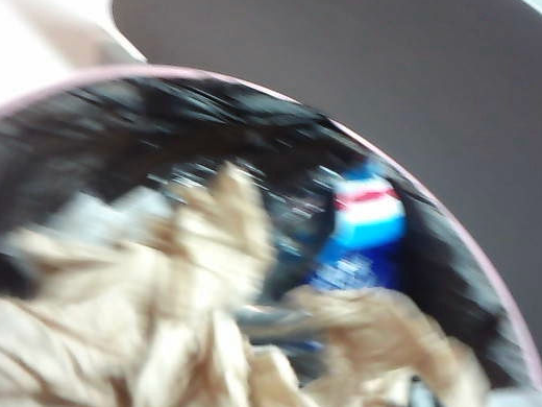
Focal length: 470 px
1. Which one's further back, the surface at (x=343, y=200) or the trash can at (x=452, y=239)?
trash can at (x=452, y=239)
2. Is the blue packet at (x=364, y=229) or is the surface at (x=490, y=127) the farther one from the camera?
surface at (x=490, y=127)
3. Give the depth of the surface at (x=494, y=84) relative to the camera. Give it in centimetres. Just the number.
39.6
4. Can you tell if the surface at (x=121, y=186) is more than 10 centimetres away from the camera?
yes
